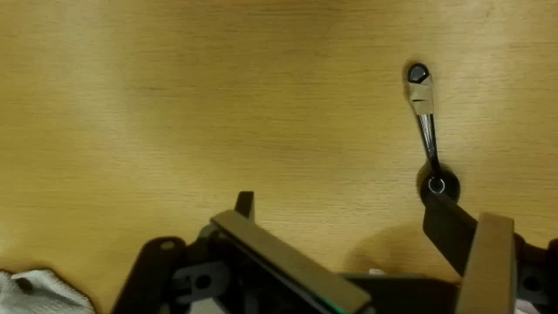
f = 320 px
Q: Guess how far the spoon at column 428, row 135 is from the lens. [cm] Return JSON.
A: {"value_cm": 28}
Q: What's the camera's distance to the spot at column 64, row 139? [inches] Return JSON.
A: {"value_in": 14}
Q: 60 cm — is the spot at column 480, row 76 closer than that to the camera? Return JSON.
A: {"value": true}
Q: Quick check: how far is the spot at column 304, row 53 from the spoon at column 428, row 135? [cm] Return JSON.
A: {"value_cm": 13}
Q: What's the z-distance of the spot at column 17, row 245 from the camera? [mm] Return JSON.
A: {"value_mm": 445}
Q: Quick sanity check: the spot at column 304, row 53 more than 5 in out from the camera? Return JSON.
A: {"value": true}
